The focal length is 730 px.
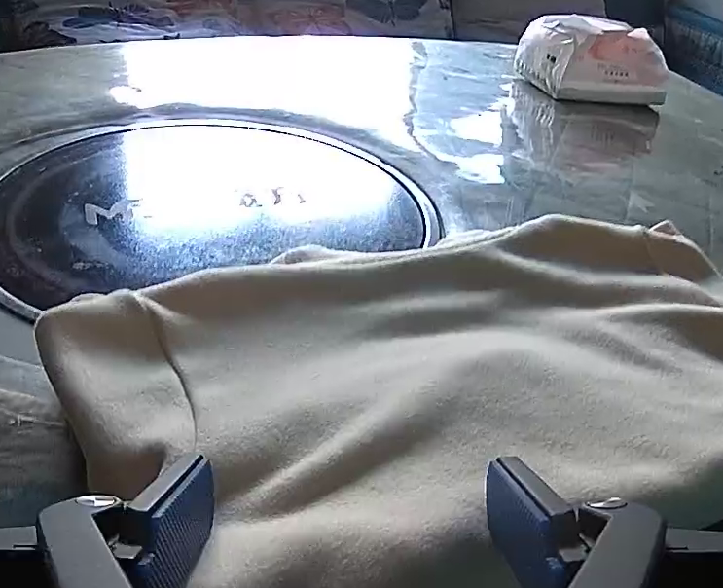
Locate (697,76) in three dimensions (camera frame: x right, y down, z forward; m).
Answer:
(1.204, -0.778, 2.314)

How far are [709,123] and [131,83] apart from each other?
1.667 feet

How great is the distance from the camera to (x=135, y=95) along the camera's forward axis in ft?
1.591

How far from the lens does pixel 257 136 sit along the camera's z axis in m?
0.439

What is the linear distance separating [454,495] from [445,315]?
0.093 meters

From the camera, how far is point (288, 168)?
402mm

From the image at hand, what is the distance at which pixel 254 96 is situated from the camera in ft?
1.652

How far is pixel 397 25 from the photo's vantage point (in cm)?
196.2

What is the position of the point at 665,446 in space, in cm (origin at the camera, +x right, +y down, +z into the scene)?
(8.5, 4.3, 18.8)

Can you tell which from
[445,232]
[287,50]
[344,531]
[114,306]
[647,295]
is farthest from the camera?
[287,50]

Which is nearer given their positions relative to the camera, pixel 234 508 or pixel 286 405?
pixel 234 508

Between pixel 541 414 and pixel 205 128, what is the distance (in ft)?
1.035

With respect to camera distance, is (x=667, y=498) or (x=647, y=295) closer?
(x=667, y=498)

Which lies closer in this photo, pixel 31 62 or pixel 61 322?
pixel 61 322

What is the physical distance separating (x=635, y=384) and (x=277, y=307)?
12.2 cm

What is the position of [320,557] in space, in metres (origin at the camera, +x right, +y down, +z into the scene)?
(-0.009, 0.056, 0.147)

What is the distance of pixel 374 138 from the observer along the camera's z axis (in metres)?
0.453

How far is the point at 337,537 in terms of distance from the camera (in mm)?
152

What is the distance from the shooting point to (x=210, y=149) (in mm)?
416

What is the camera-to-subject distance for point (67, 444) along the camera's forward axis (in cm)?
20.5

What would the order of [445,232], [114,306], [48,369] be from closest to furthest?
[48,369], [114,306], [445,232]

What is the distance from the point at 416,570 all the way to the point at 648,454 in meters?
0.078

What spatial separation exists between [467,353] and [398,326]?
30 millimetres
